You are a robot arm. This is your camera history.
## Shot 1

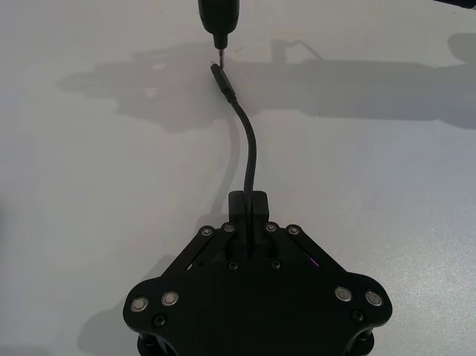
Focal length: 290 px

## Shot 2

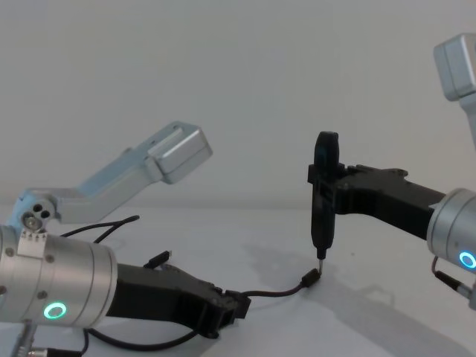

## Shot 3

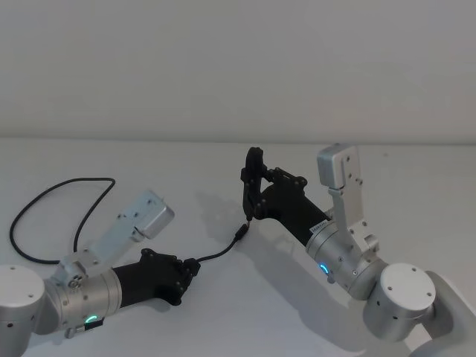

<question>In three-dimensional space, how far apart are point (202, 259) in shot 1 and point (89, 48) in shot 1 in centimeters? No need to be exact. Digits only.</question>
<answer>21</answer>
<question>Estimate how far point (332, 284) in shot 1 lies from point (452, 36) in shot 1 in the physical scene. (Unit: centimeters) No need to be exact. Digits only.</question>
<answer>28</answer>
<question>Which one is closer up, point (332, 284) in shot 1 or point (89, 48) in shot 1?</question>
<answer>point (332, 284) in shot 1</answer>
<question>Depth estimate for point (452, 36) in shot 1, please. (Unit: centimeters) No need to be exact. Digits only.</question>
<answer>26</answer>
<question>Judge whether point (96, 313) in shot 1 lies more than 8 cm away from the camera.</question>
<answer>Yep</answer>
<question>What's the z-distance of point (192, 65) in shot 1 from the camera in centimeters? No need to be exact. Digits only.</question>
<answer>24</answer>
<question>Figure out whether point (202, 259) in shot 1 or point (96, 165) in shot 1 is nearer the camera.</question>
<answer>point (202, 259) in shot 1</answer>
